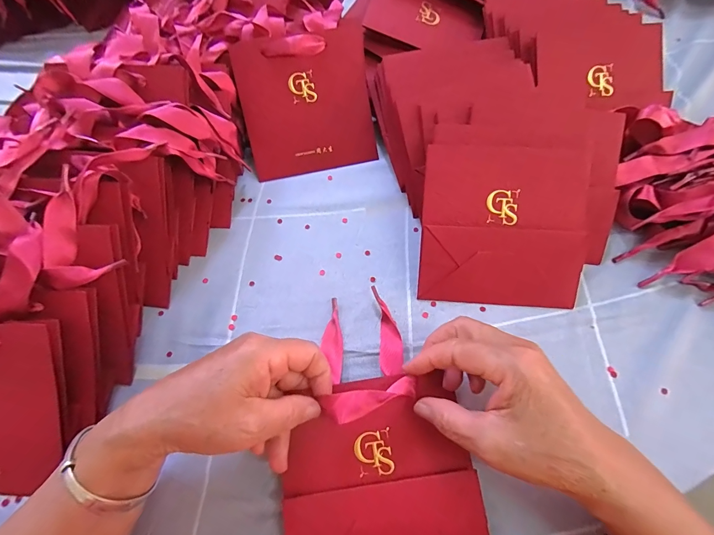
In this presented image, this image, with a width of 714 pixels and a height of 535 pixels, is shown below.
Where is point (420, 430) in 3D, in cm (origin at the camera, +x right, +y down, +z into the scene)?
(4.7, 12.0, 24.8)

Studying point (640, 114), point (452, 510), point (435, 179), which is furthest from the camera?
point (640, 114)

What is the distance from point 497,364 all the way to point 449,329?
48mm

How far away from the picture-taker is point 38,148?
281 mm

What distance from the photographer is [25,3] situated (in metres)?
0.521

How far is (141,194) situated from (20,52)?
0.580 meters

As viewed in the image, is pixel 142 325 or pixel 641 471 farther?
pixel 142 325

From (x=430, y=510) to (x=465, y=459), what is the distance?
0.042 meters

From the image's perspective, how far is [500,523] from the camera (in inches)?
9.35

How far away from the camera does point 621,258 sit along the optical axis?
32.3 cm

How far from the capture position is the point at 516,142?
304 millimetres

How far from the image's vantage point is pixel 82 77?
0.319 meters

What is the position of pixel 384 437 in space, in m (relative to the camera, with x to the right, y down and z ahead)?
(0.020, 0.125, 0.248)

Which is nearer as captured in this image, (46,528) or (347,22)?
(46,528)

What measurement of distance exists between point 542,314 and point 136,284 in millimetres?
368

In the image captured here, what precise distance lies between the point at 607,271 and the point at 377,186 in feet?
0.791

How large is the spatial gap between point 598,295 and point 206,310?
36.5cm

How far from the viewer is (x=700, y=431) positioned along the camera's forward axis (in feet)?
0.851

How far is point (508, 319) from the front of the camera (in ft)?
0.994

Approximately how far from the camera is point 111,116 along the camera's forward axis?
1.006 feet

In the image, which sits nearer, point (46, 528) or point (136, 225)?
point (46, 528)

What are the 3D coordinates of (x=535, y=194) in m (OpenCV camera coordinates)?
(0.156, -0.064, 0.294)

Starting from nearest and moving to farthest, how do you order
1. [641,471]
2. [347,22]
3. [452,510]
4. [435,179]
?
[641,471]
[452,510]
[435,179]
[347,22]
